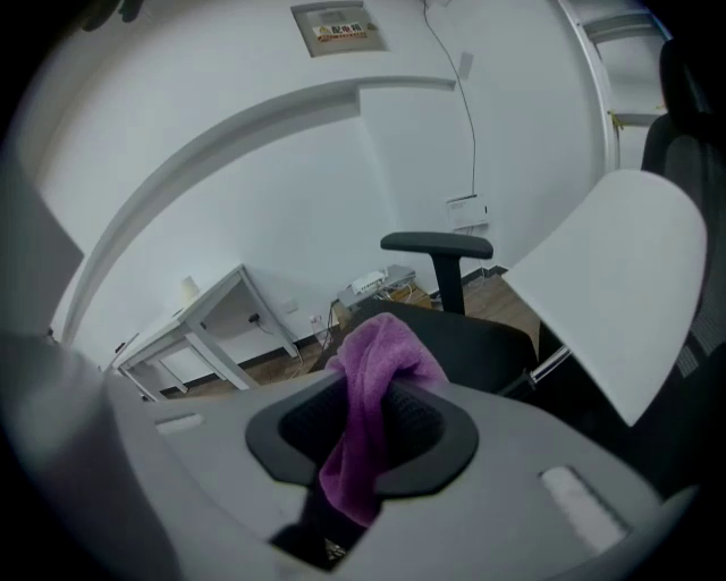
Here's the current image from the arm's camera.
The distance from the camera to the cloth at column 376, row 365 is 9.2 cm.
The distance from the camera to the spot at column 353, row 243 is 102.7 cm.
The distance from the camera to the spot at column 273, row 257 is 92.8 cm.
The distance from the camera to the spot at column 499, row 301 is 99.1 cm.
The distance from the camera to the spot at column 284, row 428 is 5.1 cm.
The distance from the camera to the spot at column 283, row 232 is 88.9 cm.
